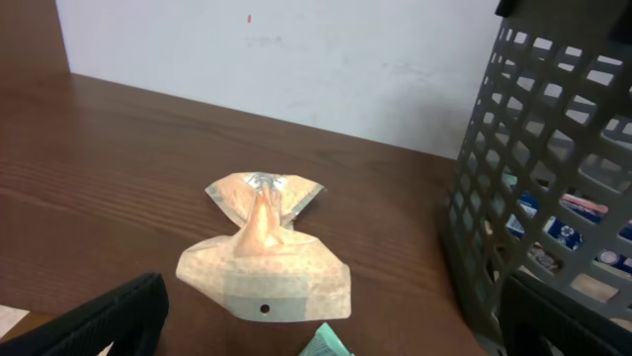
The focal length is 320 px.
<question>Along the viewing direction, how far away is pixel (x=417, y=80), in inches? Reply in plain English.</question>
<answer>The camera is separated from pixel (x=417, y=80) by 21.7 inches.</answer>
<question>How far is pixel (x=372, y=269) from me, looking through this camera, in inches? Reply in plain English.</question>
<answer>Relative to the camera, pixel (x=372, y=269) sits at a depth of 13.2 inches.</answer>
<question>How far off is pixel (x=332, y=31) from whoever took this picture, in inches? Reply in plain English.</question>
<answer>Pixel (x=332, y=31) is at a depth of 20.8 inches.</answer>
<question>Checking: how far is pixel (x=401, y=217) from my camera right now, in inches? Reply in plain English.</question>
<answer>The depth of pixel (x=401, y=217) is 16.7 inches.</answer>
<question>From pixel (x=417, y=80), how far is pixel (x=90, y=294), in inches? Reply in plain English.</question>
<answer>The real-world distance between pixel (x=417, y=80) and pixel (x=90, y=294) is approximately 20.9 inches.</answer>
